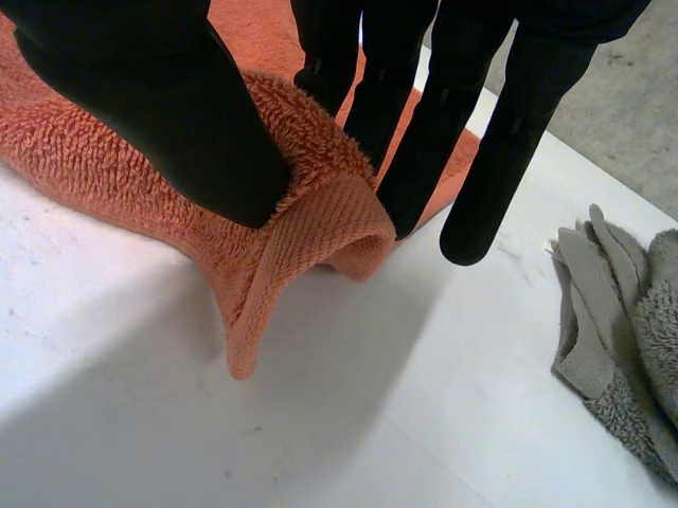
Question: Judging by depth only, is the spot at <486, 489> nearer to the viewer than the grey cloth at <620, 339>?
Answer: yes

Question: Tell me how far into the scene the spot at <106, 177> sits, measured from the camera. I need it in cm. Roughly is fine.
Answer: around 12 centimeters

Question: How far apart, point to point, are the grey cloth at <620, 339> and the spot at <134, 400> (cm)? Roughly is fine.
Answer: around 22 centimeters

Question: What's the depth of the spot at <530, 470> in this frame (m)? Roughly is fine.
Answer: around 0.15 meters

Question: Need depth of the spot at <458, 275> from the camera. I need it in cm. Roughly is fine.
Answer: around 21 centimeters

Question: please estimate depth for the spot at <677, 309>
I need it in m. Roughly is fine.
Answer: around 0.18 meters

